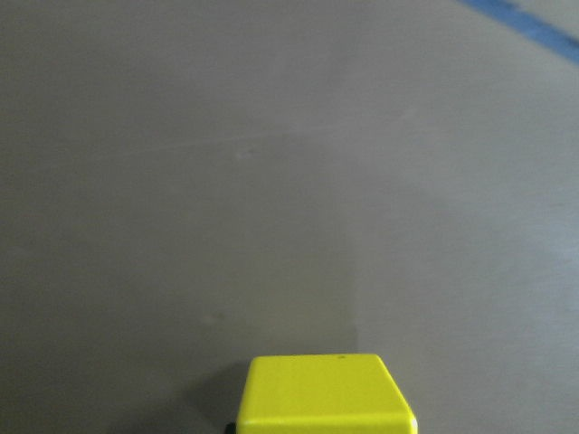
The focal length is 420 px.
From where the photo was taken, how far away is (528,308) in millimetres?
178

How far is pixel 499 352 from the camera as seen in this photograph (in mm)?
177

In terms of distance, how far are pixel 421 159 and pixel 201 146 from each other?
0.088 m

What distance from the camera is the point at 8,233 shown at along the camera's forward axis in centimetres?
15.5

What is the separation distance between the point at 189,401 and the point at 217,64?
13.1 centimetres

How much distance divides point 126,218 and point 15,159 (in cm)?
4.5

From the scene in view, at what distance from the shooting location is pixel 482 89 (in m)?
0.173

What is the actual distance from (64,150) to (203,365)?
9.7cm

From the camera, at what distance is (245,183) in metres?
0.163

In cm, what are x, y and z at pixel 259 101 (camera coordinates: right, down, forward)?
(-1.2, -4.6, 16.4)

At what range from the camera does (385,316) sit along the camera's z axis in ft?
0.561

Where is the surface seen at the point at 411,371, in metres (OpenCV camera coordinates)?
(0.050, 0.062, 0.173)

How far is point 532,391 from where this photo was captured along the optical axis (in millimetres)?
179

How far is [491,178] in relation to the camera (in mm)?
175

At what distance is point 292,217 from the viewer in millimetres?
165

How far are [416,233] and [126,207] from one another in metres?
0.115

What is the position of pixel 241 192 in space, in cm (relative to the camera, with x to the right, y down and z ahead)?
(-1.9, -1.1, 16.3)
